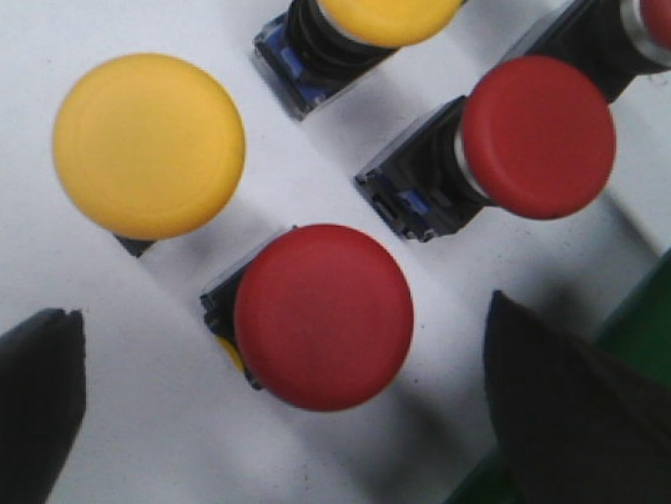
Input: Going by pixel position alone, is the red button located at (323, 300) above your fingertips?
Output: Yes.
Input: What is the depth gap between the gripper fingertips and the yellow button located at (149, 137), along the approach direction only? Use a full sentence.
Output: The approach depth from the fingertips to the yellow button located at (149, 137) is about 0.9 in.
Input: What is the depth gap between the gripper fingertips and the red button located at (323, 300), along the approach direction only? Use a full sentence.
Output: The approach depth from the fingertips to the red button located at (323, 300) is about 0.6 in.
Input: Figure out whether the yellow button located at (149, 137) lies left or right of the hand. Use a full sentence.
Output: For alignment with the yellow button located at (149, 137), the direction of travel is left.
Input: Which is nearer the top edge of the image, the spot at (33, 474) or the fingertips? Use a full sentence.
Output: The fingertips are nearer the top of the image than the spot at (33, 474).
